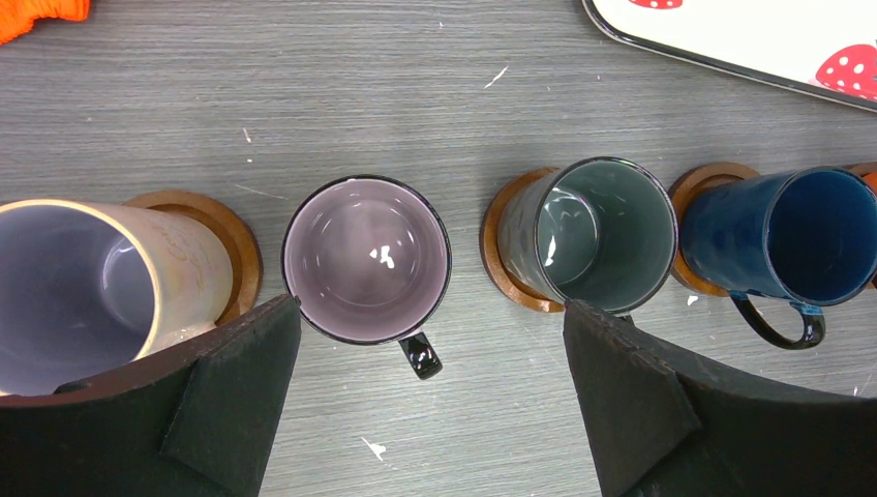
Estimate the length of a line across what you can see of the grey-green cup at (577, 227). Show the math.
Real span ≈ 10.8 cm
Edge pixels: (502, 212), (676, 248)
Apparent span = √((676 − 502)² + (248 − 212)²) = 178 px
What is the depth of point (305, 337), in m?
0.320
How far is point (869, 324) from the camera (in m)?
0.395
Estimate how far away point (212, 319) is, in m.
0.274
